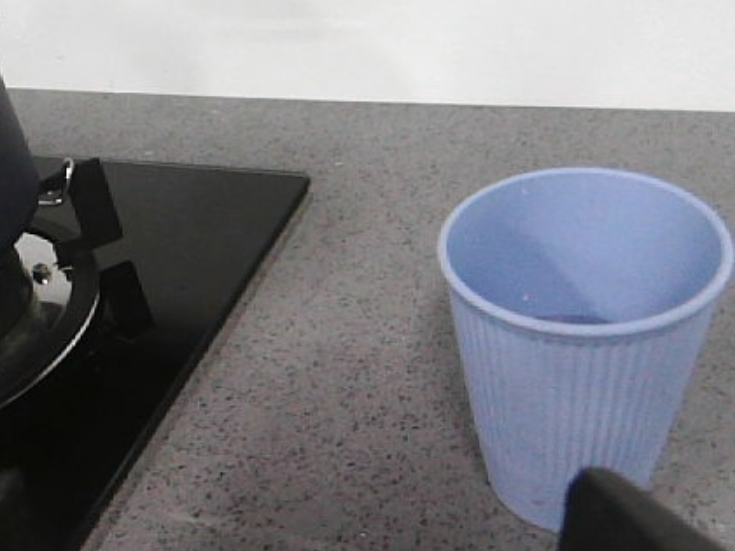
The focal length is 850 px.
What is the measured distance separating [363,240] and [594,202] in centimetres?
18.5

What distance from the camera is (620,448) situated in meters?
0.268

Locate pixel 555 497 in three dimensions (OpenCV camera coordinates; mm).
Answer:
(62, 74, 290)

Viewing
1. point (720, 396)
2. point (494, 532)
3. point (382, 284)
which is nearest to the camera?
point (494, 532)

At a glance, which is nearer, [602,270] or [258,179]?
[602,270]

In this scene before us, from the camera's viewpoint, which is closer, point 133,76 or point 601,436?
point 601,436

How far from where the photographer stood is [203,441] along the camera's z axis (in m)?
0.356

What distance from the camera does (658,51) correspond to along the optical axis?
51.9 cm

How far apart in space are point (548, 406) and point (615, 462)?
0.119 ft

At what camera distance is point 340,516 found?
319mm

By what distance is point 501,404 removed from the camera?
0.268 m

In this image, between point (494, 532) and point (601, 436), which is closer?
point (601, 436)

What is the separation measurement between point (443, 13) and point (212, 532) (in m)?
0.353

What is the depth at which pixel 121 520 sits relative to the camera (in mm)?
327

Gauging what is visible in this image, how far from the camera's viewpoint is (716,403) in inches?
13.63

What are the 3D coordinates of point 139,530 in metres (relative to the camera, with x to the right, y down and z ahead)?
(-0.088, 0.098, 0.322)

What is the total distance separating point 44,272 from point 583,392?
0.974 feet

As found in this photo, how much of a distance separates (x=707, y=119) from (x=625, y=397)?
0.313 meters

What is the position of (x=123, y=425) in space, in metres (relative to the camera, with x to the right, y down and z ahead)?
(-0.104, 0.064, 0.358)

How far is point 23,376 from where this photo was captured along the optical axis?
382mm

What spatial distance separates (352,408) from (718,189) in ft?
0.757

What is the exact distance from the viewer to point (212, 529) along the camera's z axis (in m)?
0.320

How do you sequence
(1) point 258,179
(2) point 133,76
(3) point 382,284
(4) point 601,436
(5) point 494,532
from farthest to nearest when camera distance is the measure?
(2) point 133,76
(1) point 258,179
(3) point 382,284
(5) point 494,532
(4) point 601,436
